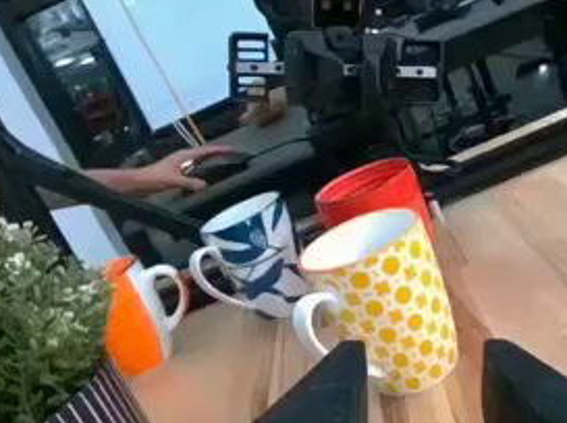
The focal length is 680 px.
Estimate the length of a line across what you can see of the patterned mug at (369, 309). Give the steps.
Actual size ~ 12.3 cm
Edge pixels: (345, 222), (394, 394)
Size in pixels = sqrt((394 - 345)**2 + (394 - 222)**2) = 179 px
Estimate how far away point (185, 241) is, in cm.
76.8
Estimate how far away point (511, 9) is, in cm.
97.1
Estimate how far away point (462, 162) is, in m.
0.81
